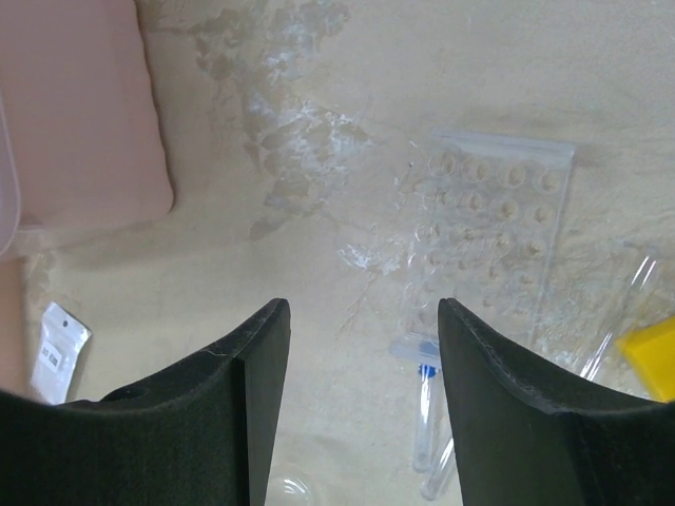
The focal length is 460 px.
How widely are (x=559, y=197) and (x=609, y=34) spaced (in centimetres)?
9.1

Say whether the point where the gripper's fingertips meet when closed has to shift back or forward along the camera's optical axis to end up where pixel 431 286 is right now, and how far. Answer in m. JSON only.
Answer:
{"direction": "forward", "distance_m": 0.141}

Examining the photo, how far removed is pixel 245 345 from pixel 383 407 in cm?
23.1

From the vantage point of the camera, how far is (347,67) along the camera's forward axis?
30.5cm

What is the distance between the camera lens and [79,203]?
27.7cm

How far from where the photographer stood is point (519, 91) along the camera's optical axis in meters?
0.261

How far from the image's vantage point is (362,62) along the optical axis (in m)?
0.301

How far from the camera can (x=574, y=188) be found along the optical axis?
0.826 ft

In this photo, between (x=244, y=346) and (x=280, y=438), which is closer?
(x=244, y=346)

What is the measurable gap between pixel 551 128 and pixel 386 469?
9.69 inches

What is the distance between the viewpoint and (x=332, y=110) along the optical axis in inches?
12.28

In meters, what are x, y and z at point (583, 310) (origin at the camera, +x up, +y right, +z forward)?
(-0.033, 0.142, 0.253)

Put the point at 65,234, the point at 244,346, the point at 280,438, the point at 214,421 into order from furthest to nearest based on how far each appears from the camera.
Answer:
the point at 280,438 > the point at 65,234 > the point at 244,346 > the point at 214,421

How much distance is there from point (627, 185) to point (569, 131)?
4.3 cm

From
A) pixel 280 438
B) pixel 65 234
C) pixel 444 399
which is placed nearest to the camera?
pixel 444 399

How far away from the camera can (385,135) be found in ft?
0.975

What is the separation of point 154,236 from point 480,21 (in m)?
0.292

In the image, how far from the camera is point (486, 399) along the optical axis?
0.086 metres

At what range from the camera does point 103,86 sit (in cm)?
31.2

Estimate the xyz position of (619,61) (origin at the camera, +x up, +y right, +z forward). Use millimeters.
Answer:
(104, 153, 238)

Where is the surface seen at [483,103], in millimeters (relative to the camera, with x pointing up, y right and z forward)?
(89, 88, 270)

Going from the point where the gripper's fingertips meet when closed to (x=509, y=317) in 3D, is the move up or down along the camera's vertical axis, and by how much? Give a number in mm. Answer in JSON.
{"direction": "down", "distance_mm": 22}

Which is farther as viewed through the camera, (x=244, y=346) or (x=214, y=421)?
(x=244, y=346)

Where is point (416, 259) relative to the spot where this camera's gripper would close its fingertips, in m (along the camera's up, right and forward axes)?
(0.013, 0.043, 0.145)

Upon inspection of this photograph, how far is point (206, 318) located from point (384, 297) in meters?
0.152

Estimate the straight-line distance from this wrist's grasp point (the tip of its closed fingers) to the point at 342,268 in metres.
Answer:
0.168

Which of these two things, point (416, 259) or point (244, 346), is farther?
point (416, 259)
